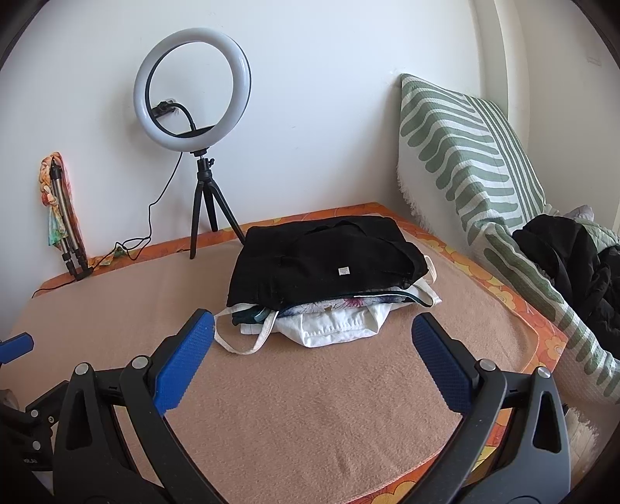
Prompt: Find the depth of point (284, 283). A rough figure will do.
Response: Depth: 29 cm.

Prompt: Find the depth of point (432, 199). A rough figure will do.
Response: Depth: 57 cm.

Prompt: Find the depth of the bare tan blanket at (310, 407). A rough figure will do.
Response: Depth: 20 cm.

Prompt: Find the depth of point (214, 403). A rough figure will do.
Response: Depth: 20 cm.

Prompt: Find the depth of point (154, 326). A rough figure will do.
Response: Depth: 30 cm.

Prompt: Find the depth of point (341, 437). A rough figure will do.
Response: Depth: 17 cm.

